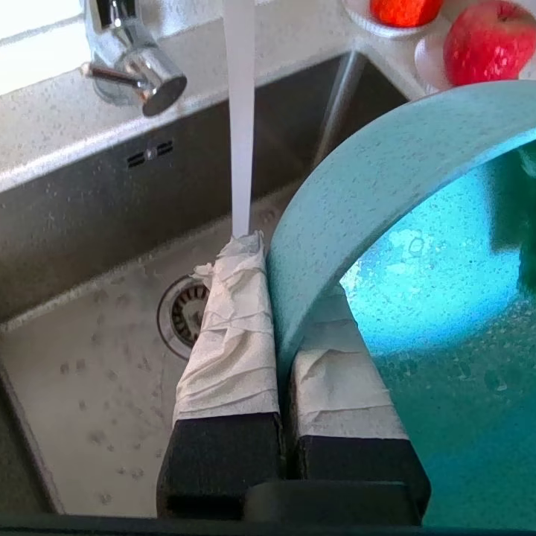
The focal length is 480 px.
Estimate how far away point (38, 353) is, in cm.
55.6
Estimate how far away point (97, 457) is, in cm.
51.0
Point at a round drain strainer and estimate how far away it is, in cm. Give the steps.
Position in the image: (184, 313)
Opposite edges: (171, 351), (187, 275)
Size in the image = √((187 - 171)² + (351 - 275)²) = 78 px
Physical size ≈ 10.0 cm
Depth = focal length × physical size / size in the image = 480 × 10.0 / 78 = 61.5 cm
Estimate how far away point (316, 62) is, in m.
0.493
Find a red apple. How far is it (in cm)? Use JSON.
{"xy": [489, 40], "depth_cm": 42.2}
